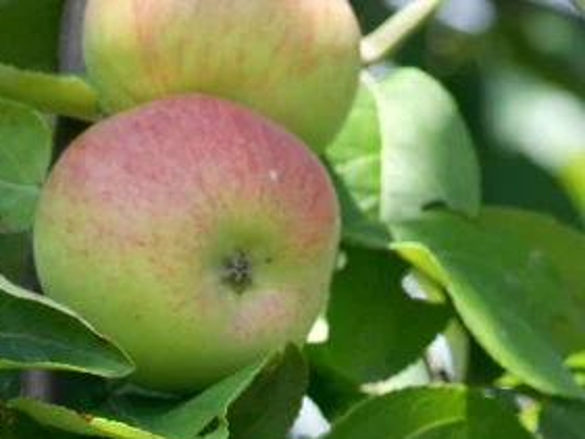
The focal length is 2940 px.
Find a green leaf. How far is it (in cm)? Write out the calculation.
Location: (177, 412)
Edges: (11, 408), (302, 398)
Span in pixels = √((302 − 11)² + (408 − 398)²) = 291 px
Real span ≈ 6.8 cm
Distance from the camera = focal length × real span / span in pixels = 2940 × 6.8 / 291 = 68.7 cm
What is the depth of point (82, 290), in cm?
69.1
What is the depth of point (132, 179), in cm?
68.8
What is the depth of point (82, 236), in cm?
69.0
